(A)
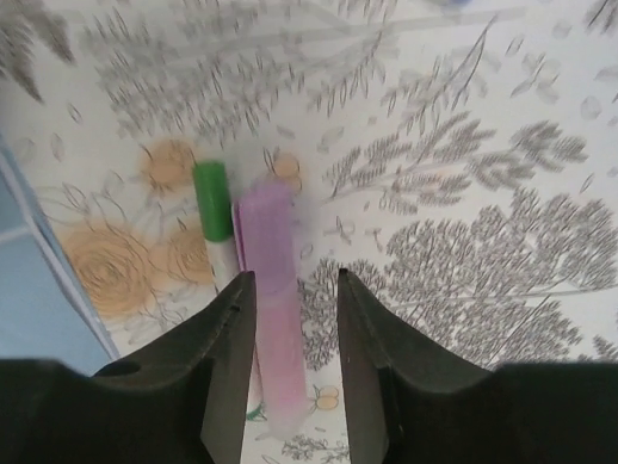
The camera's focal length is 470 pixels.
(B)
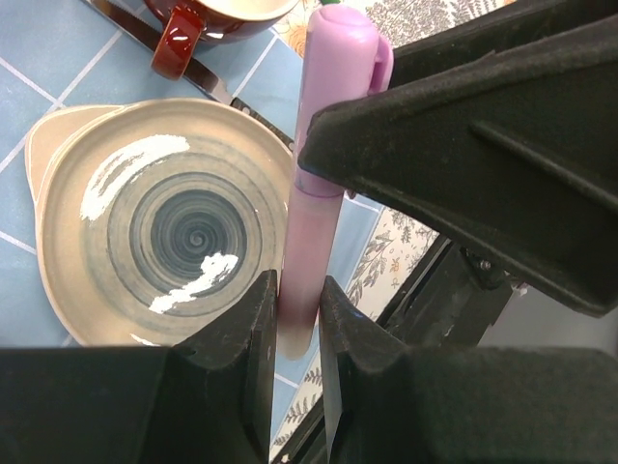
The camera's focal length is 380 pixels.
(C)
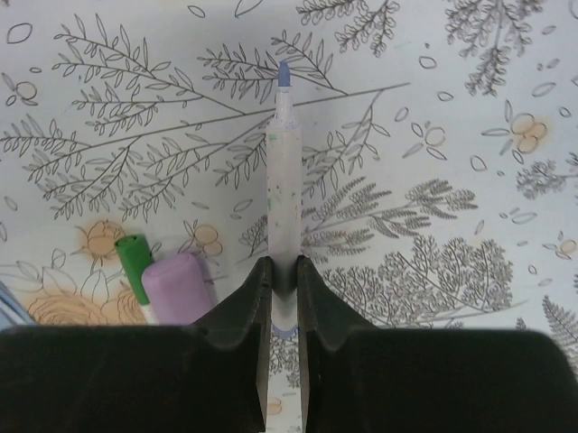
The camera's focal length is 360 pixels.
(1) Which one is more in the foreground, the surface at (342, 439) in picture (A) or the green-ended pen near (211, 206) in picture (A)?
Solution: green-ended pen near (211, 206) in picture (A)
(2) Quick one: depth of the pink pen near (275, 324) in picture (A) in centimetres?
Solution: 19.8
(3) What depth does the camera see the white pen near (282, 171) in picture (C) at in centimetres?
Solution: 12.8
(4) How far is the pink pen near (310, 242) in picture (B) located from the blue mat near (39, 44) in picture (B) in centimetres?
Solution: 22.6
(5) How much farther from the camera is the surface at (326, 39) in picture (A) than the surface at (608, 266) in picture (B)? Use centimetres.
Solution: 8.1
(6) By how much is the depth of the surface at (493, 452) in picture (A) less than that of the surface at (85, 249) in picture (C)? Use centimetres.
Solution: 11.9
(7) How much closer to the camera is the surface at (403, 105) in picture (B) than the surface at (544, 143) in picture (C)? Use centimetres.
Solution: 7.4
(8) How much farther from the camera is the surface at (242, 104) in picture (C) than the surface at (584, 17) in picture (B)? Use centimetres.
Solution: 4.2
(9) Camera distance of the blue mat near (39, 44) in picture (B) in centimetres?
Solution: 22.0
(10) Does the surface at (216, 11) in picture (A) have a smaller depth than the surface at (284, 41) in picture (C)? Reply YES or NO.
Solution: NO
